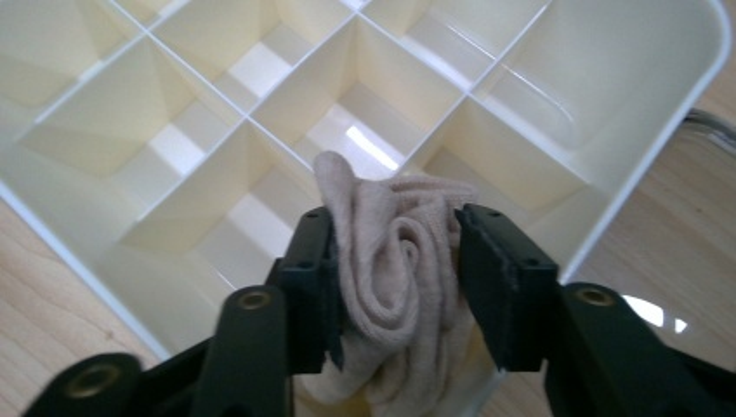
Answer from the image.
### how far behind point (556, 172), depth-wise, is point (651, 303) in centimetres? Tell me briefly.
Approximately 2.7cm.

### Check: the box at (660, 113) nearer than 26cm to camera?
Yes.

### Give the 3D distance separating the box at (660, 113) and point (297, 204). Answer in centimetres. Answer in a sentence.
They're about 14.7cm apart.

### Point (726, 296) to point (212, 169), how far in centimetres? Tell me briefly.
About 23.6cm.

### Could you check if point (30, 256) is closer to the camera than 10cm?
No.

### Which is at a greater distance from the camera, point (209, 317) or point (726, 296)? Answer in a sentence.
That would be point (726, 296).

